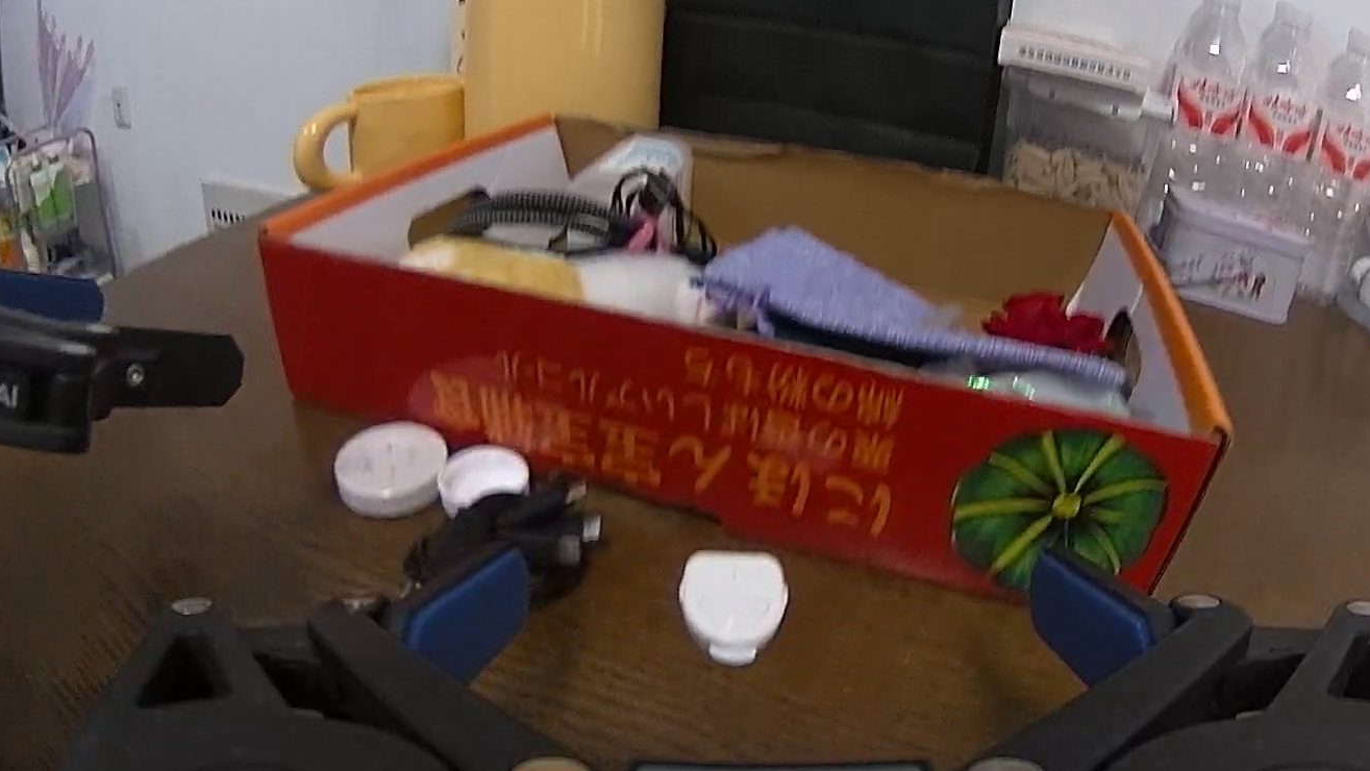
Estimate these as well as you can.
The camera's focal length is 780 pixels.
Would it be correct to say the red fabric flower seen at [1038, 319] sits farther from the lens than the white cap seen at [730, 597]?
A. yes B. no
A
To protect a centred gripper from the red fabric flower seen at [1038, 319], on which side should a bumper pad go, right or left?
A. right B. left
A
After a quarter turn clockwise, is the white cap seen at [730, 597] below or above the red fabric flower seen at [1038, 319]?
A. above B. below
A
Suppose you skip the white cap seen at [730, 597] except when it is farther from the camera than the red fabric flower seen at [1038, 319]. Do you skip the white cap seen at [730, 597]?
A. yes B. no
A
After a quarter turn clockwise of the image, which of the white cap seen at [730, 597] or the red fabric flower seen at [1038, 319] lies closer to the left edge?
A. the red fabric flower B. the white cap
B
